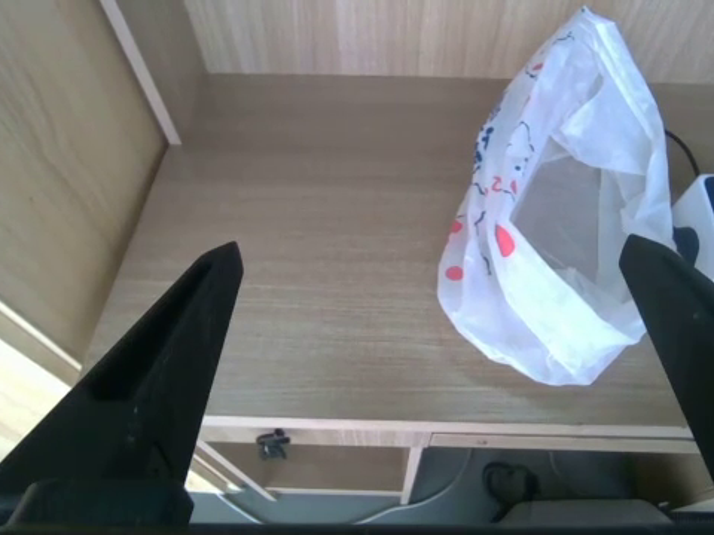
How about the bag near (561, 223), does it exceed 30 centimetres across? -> no
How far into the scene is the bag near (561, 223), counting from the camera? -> It's roughly 51 centimetres from the lens.
